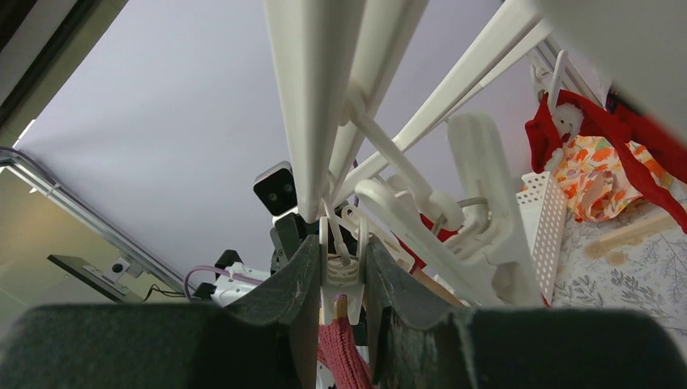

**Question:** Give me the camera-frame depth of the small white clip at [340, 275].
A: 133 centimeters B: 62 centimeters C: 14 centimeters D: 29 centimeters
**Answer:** C: 14 centimeters

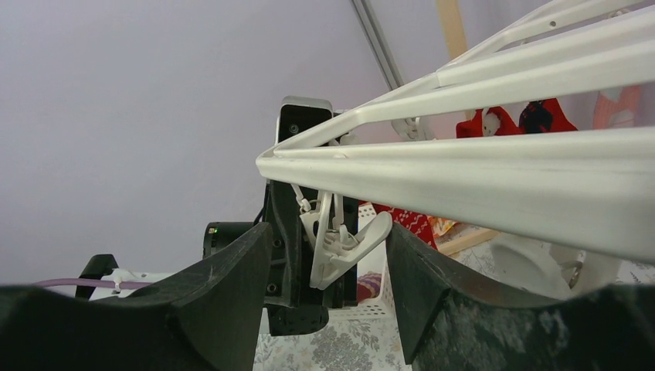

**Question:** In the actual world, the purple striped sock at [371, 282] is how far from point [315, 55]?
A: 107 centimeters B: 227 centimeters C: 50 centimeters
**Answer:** C: 50 centimeters

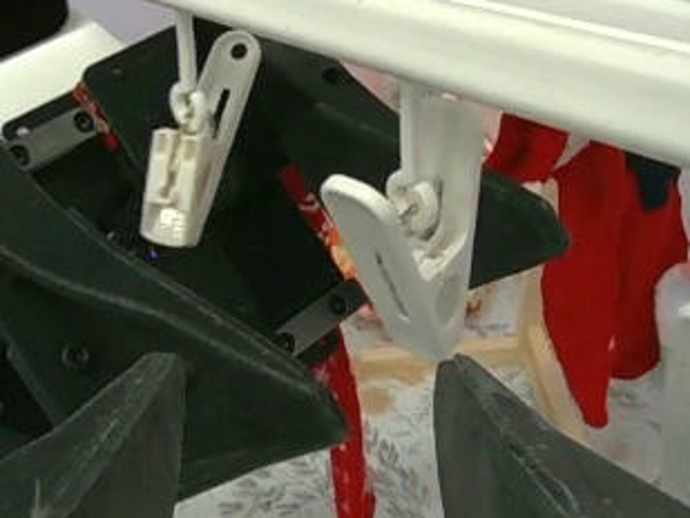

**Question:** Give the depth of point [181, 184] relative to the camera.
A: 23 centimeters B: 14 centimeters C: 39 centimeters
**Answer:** A: 23 centimeters

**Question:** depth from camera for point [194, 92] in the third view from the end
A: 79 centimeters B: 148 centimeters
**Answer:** A: 79 centimeters

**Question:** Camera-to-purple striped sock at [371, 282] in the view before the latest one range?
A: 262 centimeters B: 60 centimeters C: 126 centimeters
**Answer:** B: 60 centimeters

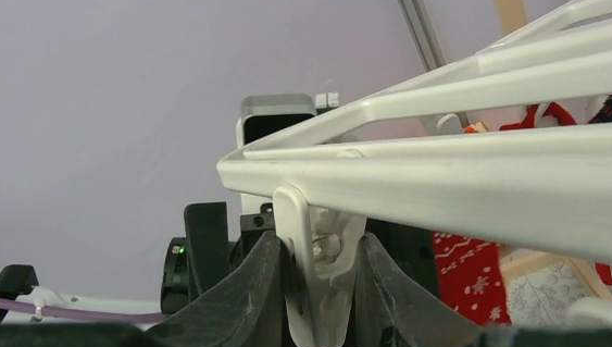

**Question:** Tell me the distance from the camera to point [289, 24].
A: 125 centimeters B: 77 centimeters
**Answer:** B: 77 centimeters

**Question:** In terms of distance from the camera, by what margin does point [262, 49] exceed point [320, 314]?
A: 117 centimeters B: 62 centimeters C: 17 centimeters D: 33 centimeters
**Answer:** B: 62 centimeters

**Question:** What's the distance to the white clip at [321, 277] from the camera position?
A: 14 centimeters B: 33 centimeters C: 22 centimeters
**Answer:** A: 14 centimeters

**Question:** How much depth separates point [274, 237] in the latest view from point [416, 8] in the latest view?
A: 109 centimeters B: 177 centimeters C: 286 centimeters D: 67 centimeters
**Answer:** D: 67 centimeters

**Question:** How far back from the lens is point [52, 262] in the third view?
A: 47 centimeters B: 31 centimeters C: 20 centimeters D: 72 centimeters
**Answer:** C: 20 centimeters

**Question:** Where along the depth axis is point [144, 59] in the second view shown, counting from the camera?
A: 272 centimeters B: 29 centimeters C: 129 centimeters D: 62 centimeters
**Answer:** D: 62 centimeters

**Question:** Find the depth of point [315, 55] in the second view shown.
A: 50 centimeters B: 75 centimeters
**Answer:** B: 75 centimeters

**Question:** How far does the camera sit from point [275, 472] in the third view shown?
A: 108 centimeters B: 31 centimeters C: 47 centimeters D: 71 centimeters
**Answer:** D: 71 centimeters

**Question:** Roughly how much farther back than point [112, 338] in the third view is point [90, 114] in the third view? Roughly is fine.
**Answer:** 5 centimeters.

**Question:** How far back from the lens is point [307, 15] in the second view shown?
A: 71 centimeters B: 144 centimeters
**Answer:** A: 71 centimeters

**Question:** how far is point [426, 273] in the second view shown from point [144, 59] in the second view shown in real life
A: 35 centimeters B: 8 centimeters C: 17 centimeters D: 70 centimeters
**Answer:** D: 70 centimeters

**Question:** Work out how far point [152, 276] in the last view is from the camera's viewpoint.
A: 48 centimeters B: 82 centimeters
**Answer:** B: 82 centimeters

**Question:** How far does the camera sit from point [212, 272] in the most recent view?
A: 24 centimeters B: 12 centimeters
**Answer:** A: 24 centimeters

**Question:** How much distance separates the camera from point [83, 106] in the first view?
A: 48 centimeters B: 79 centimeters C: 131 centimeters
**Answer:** B: 79 centimeters

